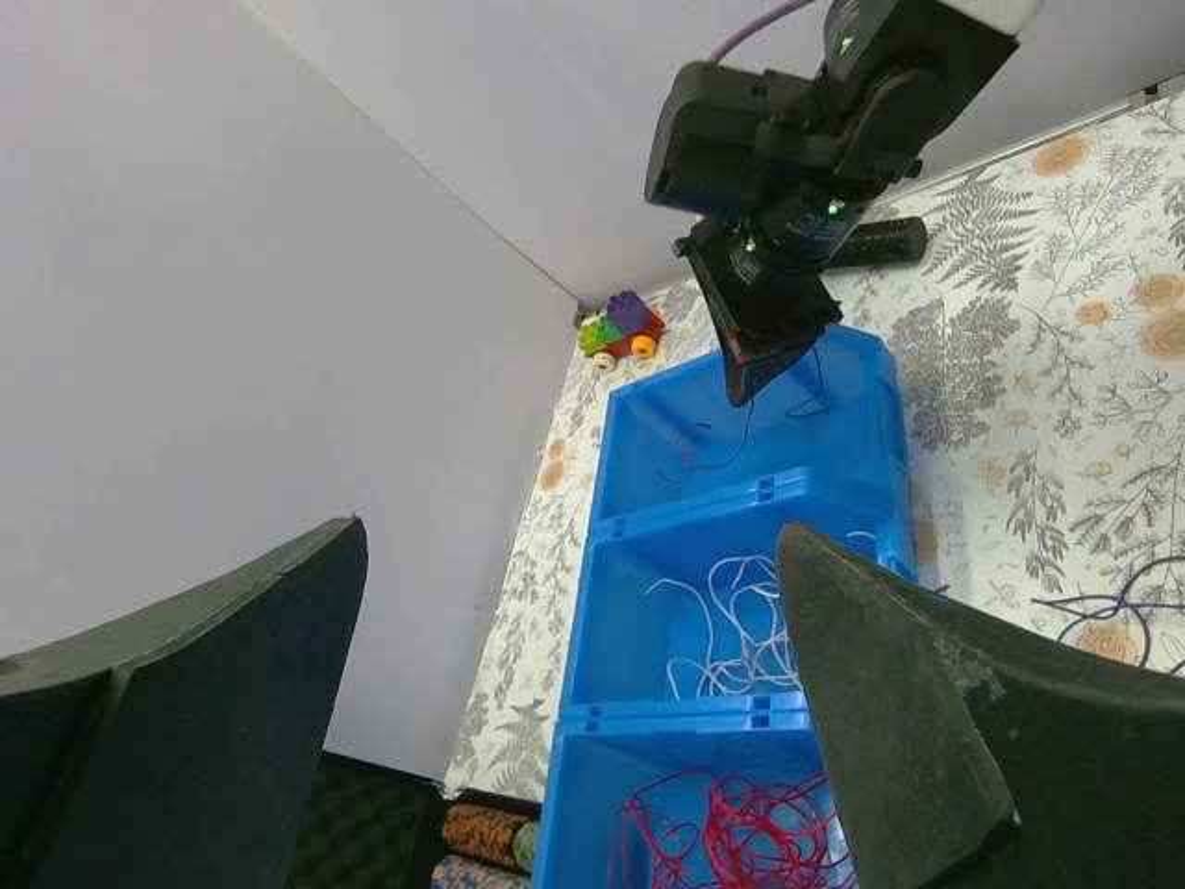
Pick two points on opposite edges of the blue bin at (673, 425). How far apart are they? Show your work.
Real size ≈ 24.9 cm
Edge pixels: (602, 450), (899, 395)
Size in pixels = √((899 − 602)² + (450 − 395)²) = 302 px
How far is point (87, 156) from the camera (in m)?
0.635
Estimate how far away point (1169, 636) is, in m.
0.405
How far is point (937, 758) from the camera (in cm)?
8.4
